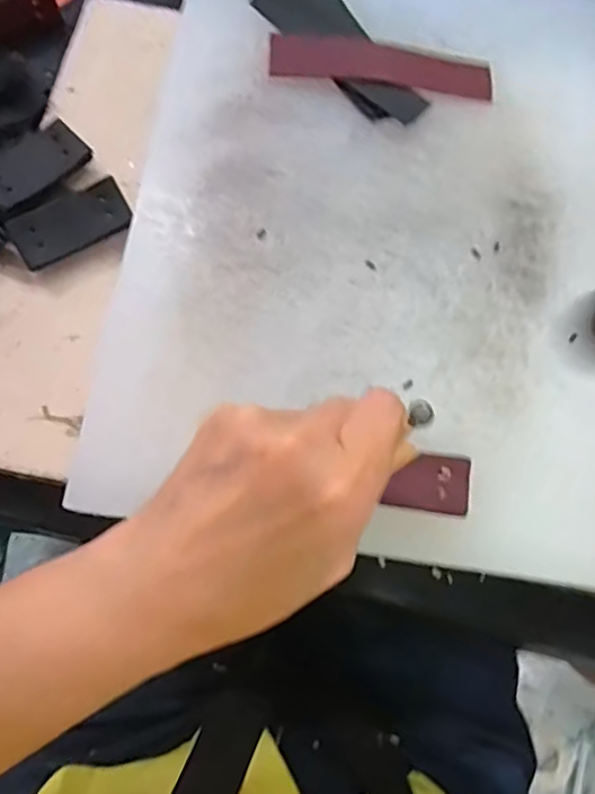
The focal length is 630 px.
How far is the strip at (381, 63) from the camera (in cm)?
35.8
